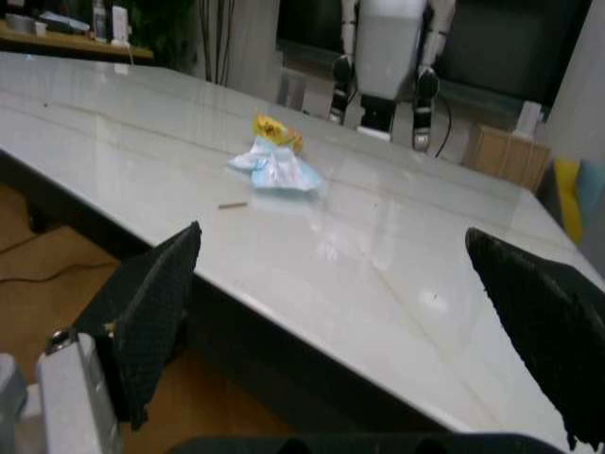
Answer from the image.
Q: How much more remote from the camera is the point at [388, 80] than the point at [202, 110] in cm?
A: about 23.7 centimeters
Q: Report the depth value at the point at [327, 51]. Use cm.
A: about 230.8 centimeters
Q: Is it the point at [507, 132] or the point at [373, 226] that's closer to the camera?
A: the point at [373, 226]
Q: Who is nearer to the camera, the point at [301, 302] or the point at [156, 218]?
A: the point at [301, 302]
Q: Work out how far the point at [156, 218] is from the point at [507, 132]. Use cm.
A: about 215.8 centimeters
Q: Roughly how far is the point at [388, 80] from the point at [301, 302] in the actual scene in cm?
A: about 84.3 centimeters
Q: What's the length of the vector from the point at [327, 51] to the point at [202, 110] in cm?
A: about 184.9 centimeters
